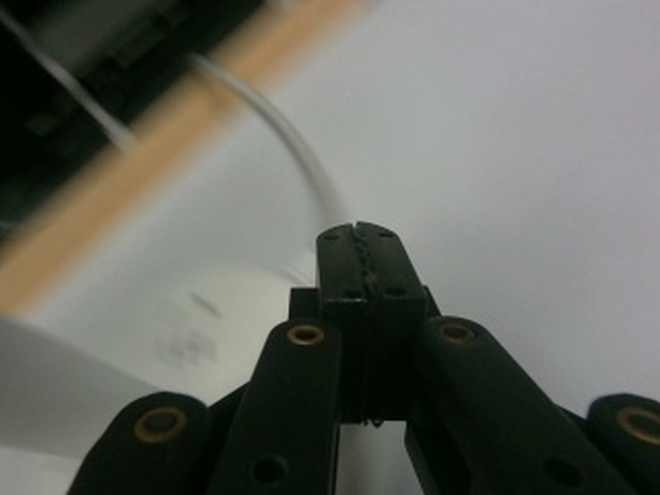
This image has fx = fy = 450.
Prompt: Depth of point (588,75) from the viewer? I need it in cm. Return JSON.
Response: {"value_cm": 18.4}

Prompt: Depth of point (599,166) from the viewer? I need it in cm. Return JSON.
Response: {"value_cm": 16.2}

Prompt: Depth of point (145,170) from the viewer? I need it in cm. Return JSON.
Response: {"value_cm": 28.6}

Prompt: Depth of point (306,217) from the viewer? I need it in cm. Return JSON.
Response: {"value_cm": 19.6}

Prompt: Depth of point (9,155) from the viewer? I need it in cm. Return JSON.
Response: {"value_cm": 146.0}

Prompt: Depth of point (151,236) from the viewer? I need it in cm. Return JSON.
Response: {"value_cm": 22.6}

